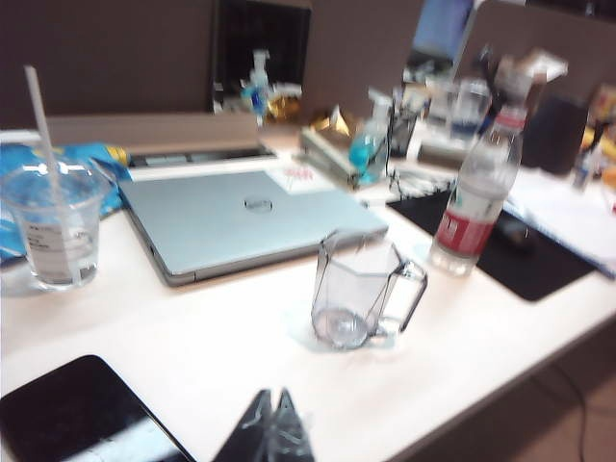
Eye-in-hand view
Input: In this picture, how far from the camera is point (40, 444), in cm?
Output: approximately 30.3 cm
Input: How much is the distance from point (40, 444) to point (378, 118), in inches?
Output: approximately 26.2 in
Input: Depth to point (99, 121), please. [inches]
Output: approximately 28.5 in
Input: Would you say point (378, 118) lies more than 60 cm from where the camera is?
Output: yes
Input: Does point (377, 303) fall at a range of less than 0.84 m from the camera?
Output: yes
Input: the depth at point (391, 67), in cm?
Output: approximately 106.0 cm
